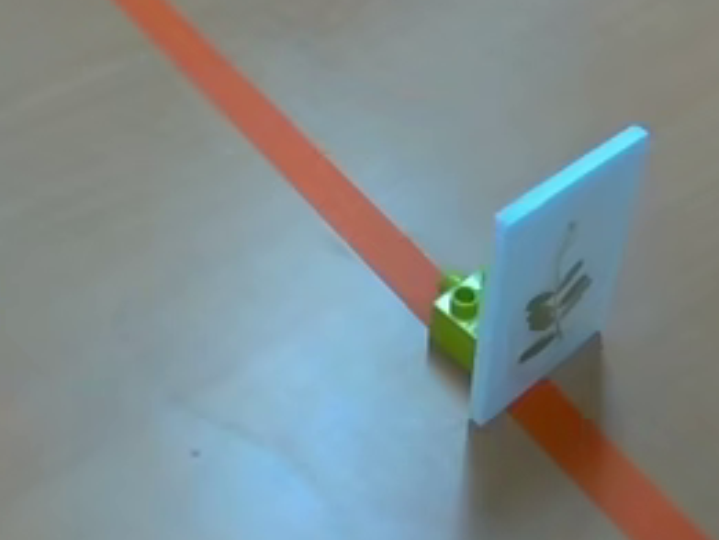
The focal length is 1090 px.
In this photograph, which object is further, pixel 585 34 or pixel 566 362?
pixel 585 34

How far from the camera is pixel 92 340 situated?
0.359m

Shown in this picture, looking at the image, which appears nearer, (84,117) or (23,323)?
(23,323)

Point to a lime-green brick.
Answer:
(458,318)

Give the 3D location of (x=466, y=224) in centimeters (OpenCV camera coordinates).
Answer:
(3.9, -1.7, 39.4)

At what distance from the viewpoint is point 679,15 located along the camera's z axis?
466mm

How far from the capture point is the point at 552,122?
42.6cm

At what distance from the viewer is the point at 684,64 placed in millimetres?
448

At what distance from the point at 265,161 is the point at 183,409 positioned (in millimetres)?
109

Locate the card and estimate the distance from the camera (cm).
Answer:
(568, 265), 32.4 cm

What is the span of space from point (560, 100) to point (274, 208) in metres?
0.126

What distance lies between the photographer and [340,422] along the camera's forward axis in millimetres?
344

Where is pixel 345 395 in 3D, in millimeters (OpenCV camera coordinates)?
(-5, 40, 351)

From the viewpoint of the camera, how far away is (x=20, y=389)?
348mm

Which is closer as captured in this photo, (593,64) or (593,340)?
(593,340)

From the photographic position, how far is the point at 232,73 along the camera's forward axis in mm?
437

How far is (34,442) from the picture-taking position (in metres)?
0.337

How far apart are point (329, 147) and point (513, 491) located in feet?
0.498

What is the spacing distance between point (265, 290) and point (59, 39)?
157 millimetres
